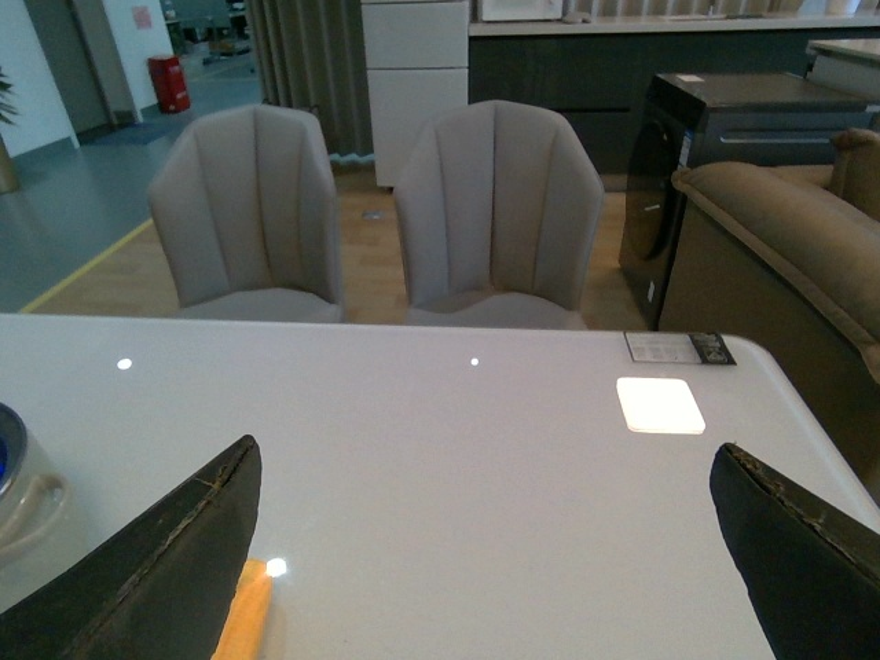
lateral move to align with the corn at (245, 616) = 15.2 cm to the left
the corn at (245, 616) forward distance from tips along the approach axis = 16.7 cm
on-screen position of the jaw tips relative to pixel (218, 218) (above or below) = below
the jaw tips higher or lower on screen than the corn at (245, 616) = higher
